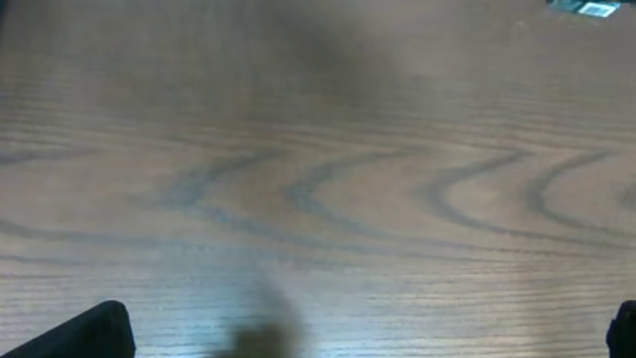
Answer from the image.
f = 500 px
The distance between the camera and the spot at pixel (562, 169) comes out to 17.1 inches.
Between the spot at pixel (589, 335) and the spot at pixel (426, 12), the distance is 12.7 inches.
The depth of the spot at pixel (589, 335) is 16.3 inches.
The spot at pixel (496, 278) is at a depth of 16.3 inches.
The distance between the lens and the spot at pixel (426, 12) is 17.5 inches.
